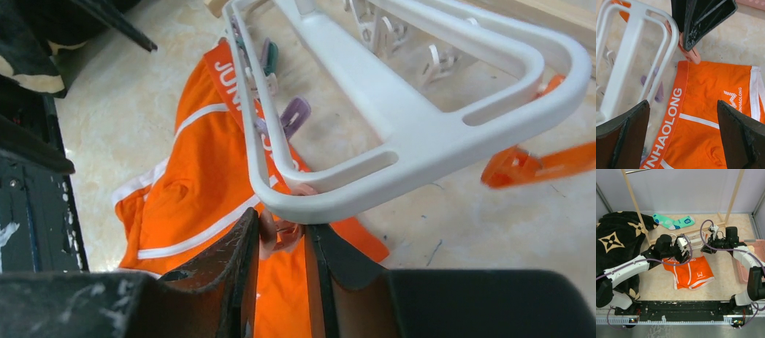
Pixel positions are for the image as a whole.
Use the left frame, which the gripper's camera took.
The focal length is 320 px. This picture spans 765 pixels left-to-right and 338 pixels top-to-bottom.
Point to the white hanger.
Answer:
(422, 138)

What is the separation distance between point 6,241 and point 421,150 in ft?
1.732

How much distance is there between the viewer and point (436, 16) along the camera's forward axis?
16.9 cm

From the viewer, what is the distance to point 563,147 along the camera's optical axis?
0.243m

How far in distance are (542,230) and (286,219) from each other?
8.61 inches

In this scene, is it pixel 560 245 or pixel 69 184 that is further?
pixel 69 184

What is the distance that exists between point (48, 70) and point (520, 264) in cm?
57.6

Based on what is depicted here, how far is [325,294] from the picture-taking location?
0.076 m

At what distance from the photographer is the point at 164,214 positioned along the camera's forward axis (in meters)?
0.312

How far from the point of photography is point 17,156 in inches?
5.29

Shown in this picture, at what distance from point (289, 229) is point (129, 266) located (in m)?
0.255

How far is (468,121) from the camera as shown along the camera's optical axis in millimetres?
116

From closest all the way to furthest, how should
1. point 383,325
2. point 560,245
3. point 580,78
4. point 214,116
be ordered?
1. point 383,325
2. point 580,78
3. point 560,245
4. point 214,116

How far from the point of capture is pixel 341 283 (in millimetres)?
63

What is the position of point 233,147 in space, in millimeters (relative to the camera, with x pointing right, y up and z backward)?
(-66, 22, -320)

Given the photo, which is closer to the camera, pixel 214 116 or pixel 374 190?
pixel 374 190

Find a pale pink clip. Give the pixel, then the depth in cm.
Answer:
[277,232], 13.6 cm

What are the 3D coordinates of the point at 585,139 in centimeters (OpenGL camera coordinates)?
(21.8, 2.2, -24.0)

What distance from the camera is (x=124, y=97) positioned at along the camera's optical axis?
0.419 m
